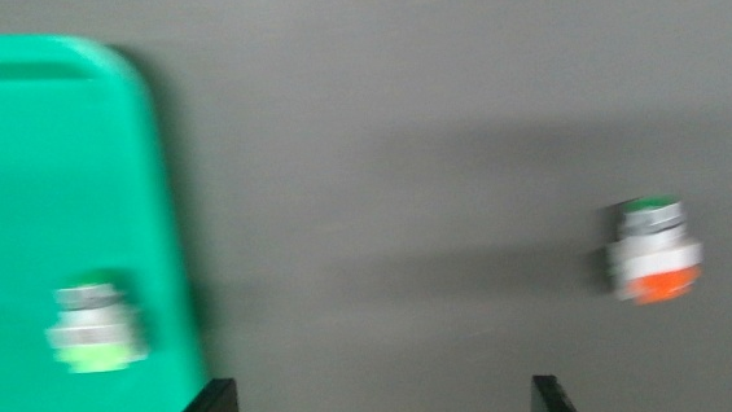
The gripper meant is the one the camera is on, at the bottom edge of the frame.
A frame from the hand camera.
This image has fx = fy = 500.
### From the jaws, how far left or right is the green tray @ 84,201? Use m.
About 0.21 metres to the left, I think.

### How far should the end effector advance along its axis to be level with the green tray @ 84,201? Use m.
Close to 0.16 metres.

